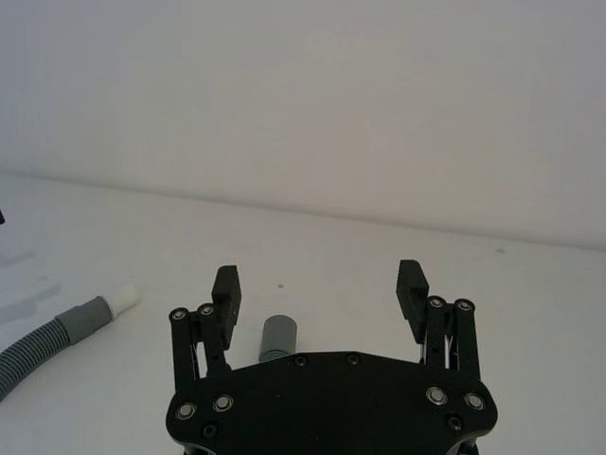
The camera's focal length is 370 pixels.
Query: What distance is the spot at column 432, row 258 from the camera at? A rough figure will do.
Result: approximately 41cm
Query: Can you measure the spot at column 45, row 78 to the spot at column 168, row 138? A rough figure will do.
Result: approximately 16cm
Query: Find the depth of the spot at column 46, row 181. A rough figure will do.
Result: approximately 51cm
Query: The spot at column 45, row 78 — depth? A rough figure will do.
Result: approximately 45cm
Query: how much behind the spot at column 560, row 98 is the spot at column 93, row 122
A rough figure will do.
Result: approximately 12cm
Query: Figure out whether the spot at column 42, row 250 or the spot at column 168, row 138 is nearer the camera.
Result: the spot at column 42, row 250
